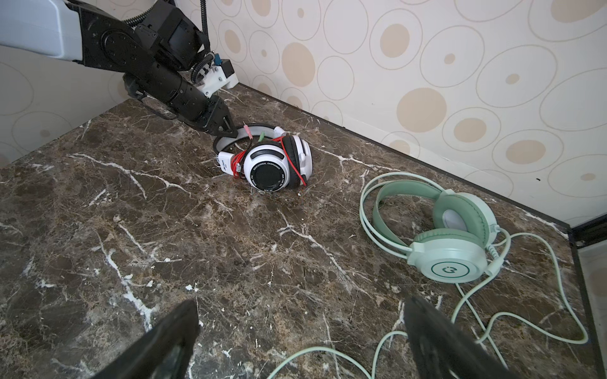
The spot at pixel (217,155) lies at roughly 46cm from the camera.
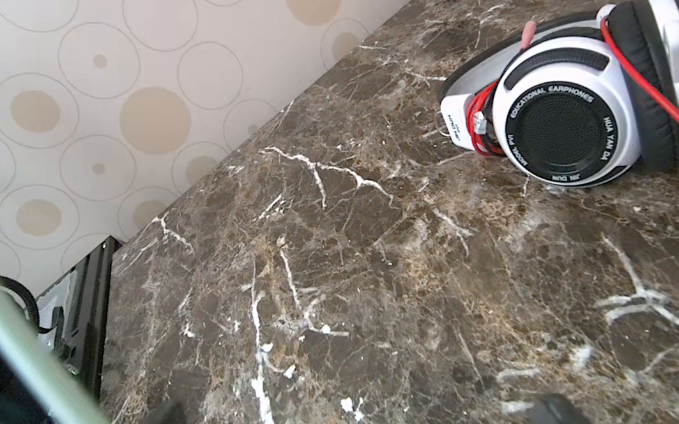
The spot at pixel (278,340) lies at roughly 37cm from the camera.
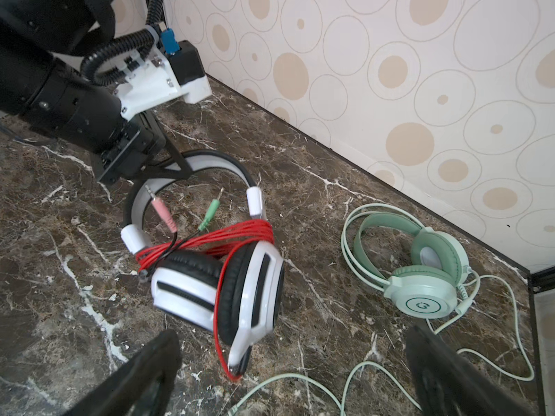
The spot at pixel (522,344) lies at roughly 41cm from the camera.
